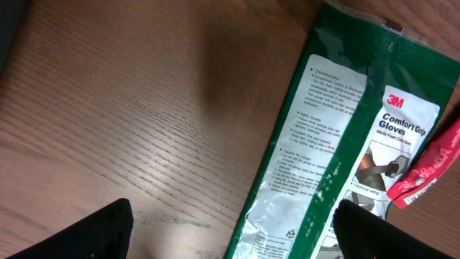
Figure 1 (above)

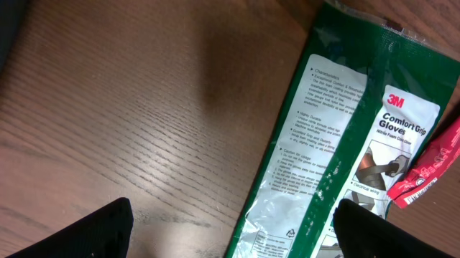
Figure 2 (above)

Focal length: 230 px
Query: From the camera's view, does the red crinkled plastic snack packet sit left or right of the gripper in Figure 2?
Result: Right.
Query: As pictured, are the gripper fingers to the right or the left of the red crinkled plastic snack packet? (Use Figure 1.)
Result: Left.
